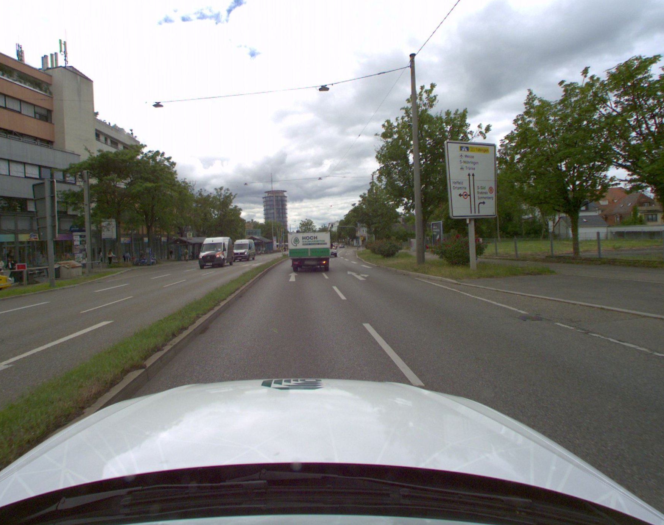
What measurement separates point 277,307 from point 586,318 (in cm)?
612

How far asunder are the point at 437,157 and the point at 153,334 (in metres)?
18.8

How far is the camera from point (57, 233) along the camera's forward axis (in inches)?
667

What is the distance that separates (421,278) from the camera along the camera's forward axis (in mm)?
15153

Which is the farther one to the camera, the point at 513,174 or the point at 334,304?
the point at 513,174

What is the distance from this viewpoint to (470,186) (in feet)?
50.1

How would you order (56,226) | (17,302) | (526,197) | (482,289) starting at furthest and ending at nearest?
(526,197) → (56,226) → (17,302) → (482,289)

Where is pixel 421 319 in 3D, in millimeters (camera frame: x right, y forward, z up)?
(1676, 7502, -1067)

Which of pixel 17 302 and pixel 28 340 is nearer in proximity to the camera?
pixel 28 340

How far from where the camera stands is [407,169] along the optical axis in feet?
71.1

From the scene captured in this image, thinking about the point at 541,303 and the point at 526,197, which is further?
the point at 526,197

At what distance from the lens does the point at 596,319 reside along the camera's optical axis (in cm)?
739

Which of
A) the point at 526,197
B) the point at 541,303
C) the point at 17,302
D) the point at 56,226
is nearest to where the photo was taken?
the point at 541,303

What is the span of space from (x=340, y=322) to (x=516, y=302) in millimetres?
4640

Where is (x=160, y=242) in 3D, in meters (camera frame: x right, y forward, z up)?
(-29.37, 59.13, 3.37)

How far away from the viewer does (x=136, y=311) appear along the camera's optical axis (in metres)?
8.83

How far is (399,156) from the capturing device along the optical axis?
21.4m

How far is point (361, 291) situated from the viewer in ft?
38.3

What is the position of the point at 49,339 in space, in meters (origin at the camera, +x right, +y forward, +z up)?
(-5.07, 6.06, -1.37)

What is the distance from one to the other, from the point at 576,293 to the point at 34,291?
20270 mm

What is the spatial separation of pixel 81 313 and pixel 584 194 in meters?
18.8

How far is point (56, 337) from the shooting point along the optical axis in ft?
20.2

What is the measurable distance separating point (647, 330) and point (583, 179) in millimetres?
14200
